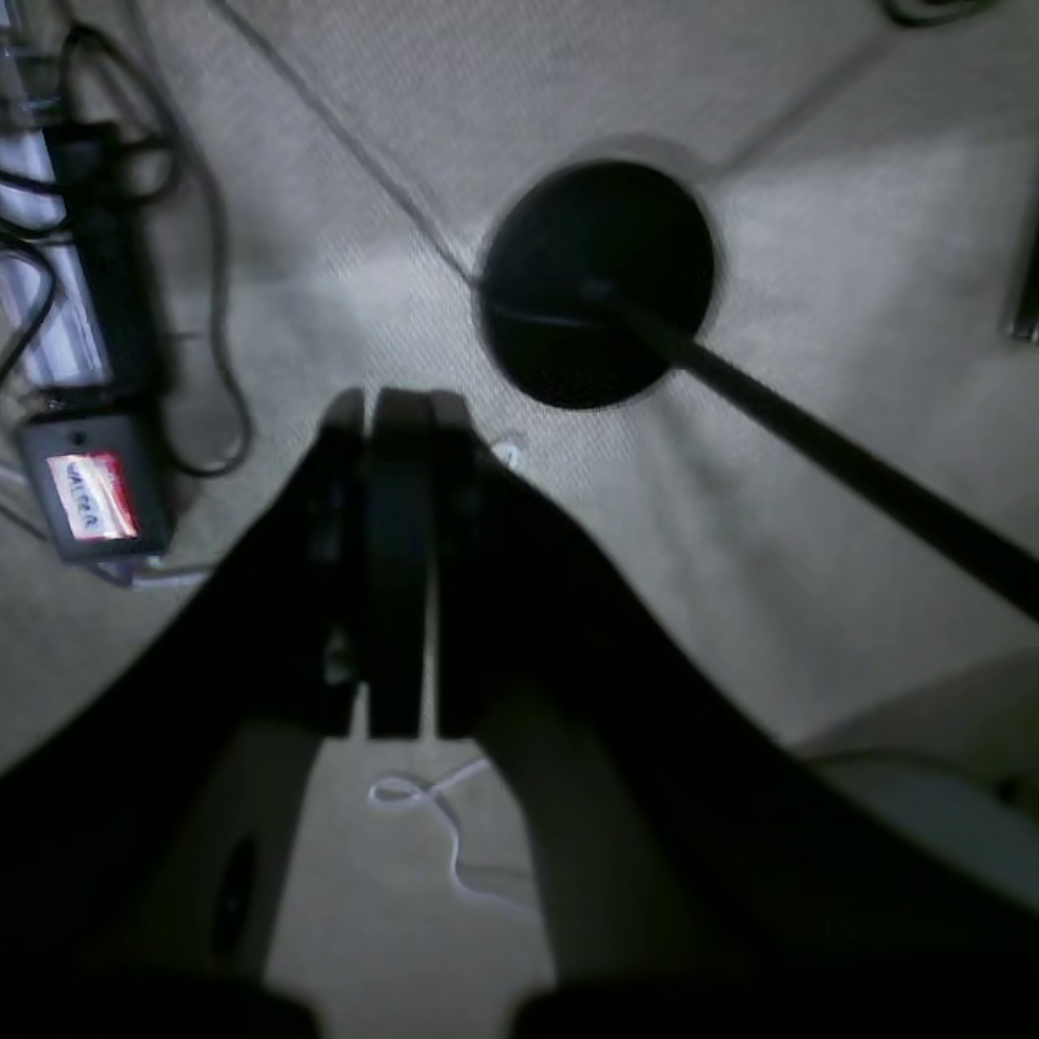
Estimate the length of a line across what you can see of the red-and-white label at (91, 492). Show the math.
True size ≈ 7.5 cm
Opposite edges: (81, 455), (105, 540)
Apparent size = √((105 - 81)² + (540 - 455)²) = 88 px
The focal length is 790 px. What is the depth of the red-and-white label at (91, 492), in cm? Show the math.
Distance from the camera = focal length × true size / apparent size = 790 × 7.5 / 88 = 67.3 cm
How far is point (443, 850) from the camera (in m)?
1.07
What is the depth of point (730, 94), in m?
0.64
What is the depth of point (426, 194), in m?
0.65
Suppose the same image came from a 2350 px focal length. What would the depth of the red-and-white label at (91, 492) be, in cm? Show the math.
Distance from the camera = focal length × true size / apparent size = 2350 × 7.5 / 88 = 200.3 cm
